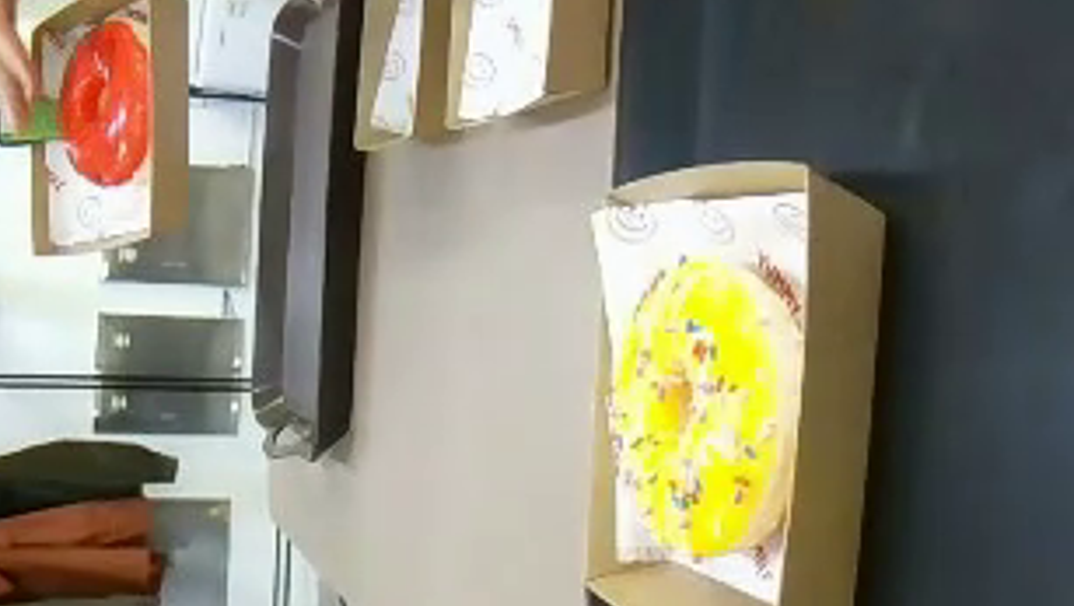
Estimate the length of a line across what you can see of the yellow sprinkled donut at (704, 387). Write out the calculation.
True size ≈ 8.8 cm
Edges: (686, 551), (720, 265)
Apparent size = sqrt((720 - 686)^2 + (551 - 265)^2) = 288 px
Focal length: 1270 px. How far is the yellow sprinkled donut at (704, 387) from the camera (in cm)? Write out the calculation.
Depth = focal length * true size / apparent size = 1270 * 8.8 / 288 = 38.8 cm
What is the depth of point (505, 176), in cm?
64.4
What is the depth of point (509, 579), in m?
0.640
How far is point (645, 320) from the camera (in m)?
0.411
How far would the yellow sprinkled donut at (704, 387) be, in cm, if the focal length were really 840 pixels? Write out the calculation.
Depth = focal length * true size / apparent size = 840 * 8.8 / 288 = 25.7 cm
